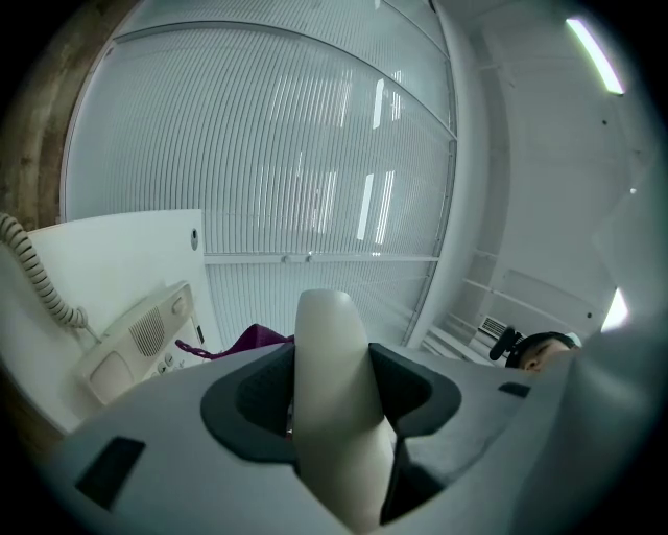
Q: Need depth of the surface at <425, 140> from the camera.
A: The distance from the camera to the surface at <425, 140> is 81cm.
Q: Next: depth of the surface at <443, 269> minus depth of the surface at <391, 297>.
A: How much farther the surface at <443, 269> is than the surface at <391, 297> from the camera: 22cm.
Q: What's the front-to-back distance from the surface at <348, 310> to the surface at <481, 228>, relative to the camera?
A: Relative to the camera, the surface at <481, 228> is deeper than the surface at <348, 310> by 147cm.
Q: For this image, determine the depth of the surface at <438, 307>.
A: The surface at <438, 307> has a depth from the camera of 157cm.
